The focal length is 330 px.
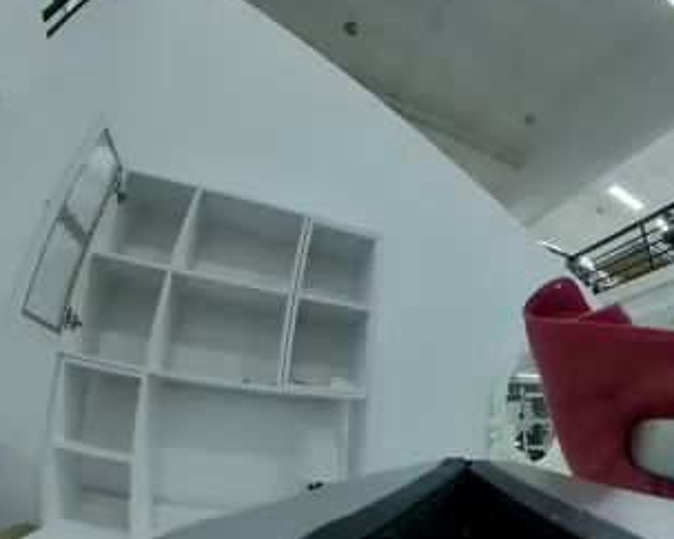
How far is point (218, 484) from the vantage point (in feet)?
3.51

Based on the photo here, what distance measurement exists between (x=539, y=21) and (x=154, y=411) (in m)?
5.12

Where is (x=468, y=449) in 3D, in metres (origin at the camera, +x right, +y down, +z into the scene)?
(0.541, 0.804, 1.273)

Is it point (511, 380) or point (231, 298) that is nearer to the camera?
point (231, 298)

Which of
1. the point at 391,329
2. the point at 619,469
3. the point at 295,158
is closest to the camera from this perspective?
the point at 619,469

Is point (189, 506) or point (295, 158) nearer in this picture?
point (189, 506)

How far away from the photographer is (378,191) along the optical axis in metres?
1.71

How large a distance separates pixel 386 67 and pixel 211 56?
3.42 metres

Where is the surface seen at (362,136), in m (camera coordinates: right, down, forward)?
(0.114, -0.737, 1.841)

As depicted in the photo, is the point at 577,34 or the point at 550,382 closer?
the point at 550,382

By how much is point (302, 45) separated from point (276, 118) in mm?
717

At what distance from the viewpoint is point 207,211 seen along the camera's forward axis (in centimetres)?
132.8

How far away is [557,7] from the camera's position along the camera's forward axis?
116.56 inches

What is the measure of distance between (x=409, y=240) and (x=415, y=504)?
161.4 centimetres

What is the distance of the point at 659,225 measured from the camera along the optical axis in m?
2.84

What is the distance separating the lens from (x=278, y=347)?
1296mm

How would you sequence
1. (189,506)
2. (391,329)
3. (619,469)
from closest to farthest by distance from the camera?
(619,469)
(189,506)
(391,329)

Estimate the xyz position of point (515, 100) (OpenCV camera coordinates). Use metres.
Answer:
(2.461, -2.615, 4.252)

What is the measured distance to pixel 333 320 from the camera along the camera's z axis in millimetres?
1340

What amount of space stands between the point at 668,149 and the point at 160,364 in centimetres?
655.4

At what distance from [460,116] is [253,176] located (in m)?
4.42

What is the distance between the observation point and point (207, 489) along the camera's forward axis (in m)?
1.06

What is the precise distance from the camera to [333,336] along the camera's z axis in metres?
1.36
